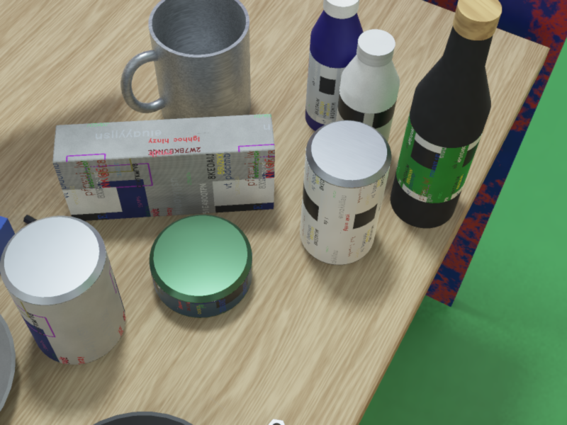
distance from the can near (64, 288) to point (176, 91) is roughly 24.2 cm
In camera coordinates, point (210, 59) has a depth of 68.0 cm.
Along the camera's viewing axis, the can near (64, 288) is 54.8 cm out.
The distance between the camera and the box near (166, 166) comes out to 65.6 cm.
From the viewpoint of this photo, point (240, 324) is 65.7 cm away.
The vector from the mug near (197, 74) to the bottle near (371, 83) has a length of 15.3 cm.
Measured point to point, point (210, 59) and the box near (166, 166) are 10.3 cm apart.
